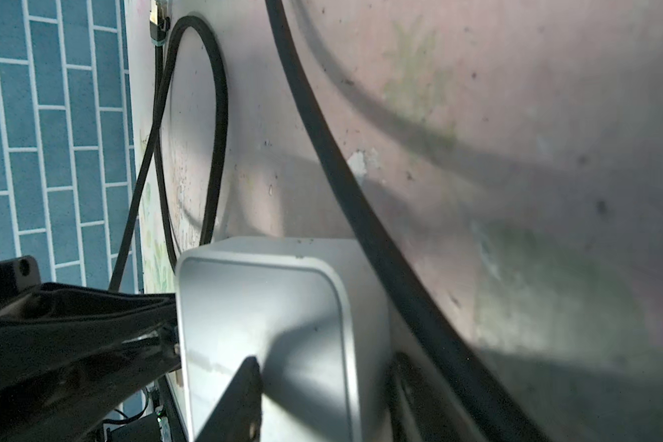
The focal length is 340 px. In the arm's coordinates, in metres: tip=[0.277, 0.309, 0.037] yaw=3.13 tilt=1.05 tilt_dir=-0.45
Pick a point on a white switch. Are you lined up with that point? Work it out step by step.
White switch: pixel (264, 311)
Going straight down, the gripper lands at: (317, 372)
Error right in the picture ≈ -0.007 m
Error up in the picture ≈ 0.016 m
Picture right, in the arm's axes = (cos(yaw), sin(yaw)) = (cos(3.13), sin(3.13)) = (-1.000, 0.012)
Picture up, in the arm's axes = (-sin(yaw), cos(yaw)) = (-0.012, -1.000)
Move = error right × picture right + error up × picture up = -0.007 × (-1.000, 0.012) + 0.016 × (-0.012, -1.000) = (0.007, -0.016) m
Target = tip + move = (0.277, 0.309) + (0.007, -0.016) = (0.284, 0.293) m
Distance to move = √(0.007² + (-0.016)²) = 0.017 m
Lined up (within 0.02 m)? 0.017 < 0.02, so yes
